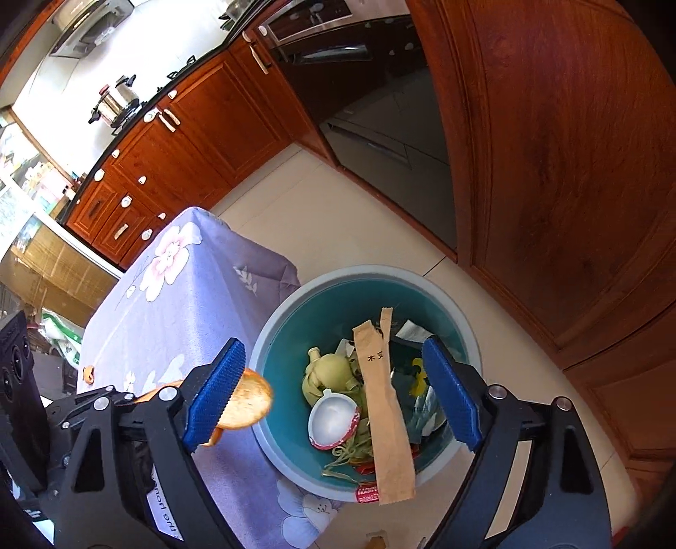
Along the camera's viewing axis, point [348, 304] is 31 centimeters out.
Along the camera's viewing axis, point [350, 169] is 87 centimeters out.
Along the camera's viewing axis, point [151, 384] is 25 centimeters out.
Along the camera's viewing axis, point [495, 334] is 53 centimeters out.
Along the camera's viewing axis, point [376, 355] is 26 centimeters out.
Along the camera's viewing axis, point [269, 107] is 105 centimeters out.
